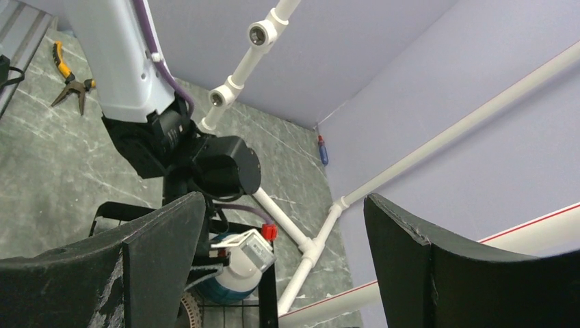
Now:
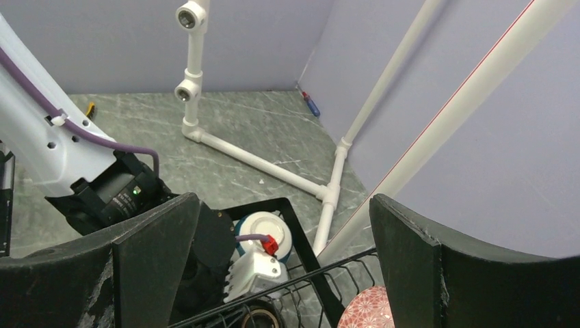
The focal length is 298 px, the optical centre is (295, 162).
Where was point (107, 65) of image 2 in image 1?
hidden
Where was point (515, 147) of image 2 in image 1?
hidden
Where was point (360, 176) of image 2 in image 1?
[345, 240]
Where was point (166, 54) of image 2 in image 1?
[211, 50]
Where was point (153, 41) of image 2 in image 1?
[205, 34]
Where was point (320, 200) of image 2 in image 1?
[301, 252]
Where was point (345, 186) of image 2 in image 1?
[328, 246]
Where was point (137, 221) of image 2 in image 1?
on the gripper
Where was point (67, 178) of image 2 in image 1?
moved
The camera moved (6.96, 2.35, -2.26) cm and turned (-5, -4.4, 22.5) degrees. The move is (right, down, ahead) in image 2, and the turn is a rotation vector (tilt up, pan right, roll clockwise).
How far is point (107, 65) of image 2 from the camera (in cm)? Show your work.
In image 1: hidden, so can't triangulate
Depth by eye: about 67.4 cm
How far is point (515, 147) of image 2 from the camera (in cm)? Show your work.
In image 1: hidden, so can't triangulate
Depth by eye: about 50.1 cm
